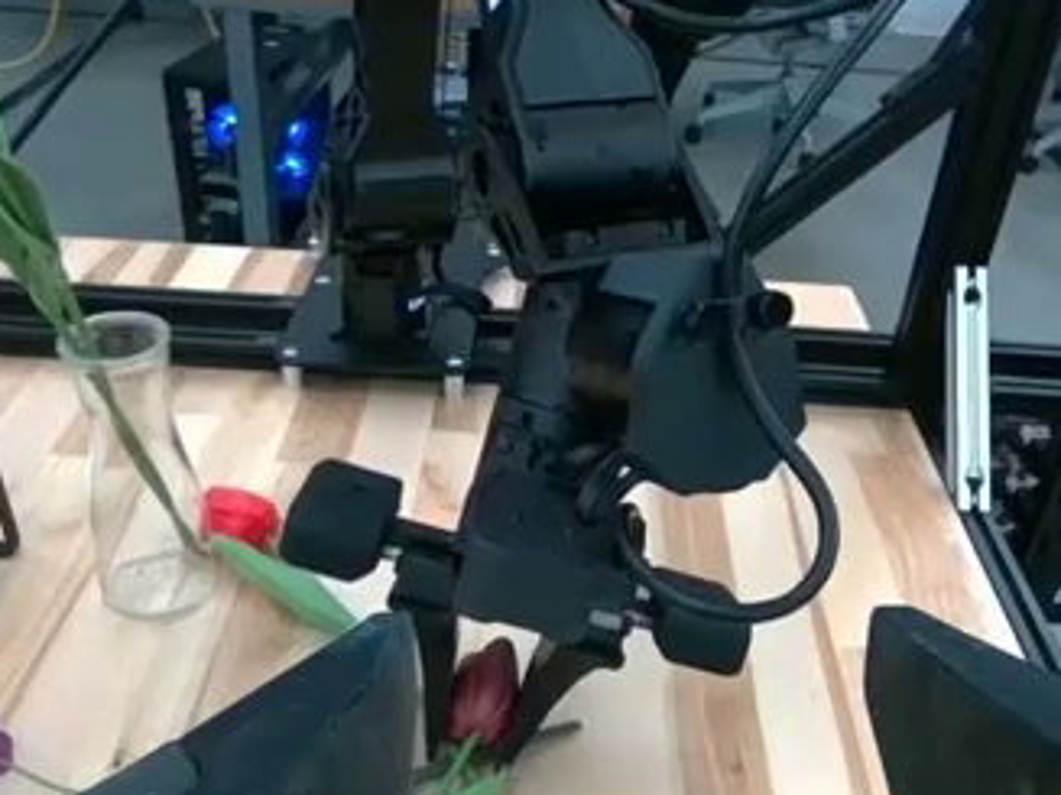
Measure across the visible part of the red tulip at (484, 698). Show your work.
Real size ≈ 3.9 cm
Edge pixels: (480, 741), (489, 647)
Size in pixels = √((489 − 480)² + (741 − 647)²) = 94 px
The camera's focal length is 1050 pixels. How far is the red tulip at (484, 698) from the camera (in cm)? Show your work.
Distance from the camera = focal length × real size ÷ size in pixels = 1050 × 3.9 ÷ 94 = 43.6 cm
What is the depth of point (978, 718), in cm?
8.3
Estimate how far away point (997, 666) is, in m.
0.088
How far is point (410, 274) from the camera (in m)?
0.674
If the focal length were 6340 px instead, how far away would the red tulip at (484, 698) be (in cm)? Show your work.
Distance from the camera = focal length × real size ÷ size in pixels = 6340 × 3.9 ÷ 94 = 263.0 cm
